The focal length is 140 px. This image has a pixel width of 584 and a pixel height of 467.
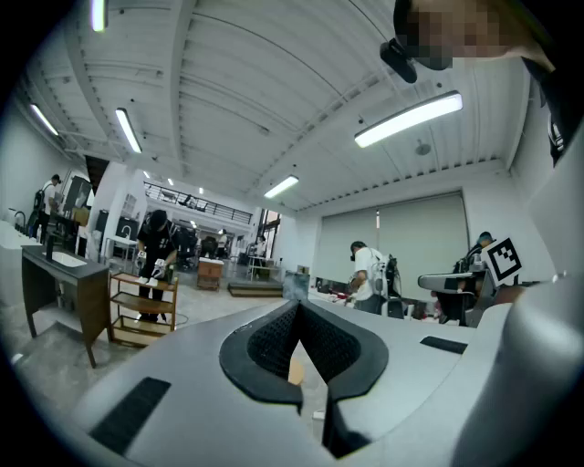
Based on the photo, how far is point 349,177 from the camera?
2.573 metres

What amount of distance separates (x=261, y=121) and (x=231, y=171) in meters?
1.656

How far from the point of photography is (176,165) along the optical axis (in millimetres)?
2341

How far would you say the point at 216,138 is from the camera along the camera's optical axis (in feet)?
6.114

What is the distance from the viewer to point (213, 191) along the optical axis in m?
3.478

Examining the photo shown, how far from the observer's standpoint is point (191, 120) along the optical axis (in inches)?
56.99

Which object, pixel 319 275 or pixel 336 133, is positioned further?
pixel 319 275

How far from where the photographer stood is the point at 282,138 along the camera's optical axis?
1.853 meters

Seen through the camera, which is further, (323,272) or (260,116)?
(323,272)

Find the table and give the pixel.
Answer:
(294, 371)

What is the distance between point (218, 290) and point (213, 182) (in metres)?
2.947

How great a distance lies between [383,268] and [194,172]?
4325 mm

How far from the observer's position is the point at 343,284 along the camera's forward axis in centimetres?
313.5

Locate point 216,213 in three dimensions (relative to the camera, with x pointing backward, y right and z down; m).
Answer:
(-5.184, -3.236, -0.766)

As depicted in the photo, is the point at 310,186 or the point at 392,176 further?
the point at 310,186

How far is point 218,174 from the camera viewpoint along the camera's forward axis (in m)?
3.006

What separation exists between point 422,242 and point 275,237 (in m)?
4.980

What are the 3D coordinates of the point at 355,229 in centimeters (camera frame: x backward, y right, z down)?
(-325.6, 148.4, -7.7)
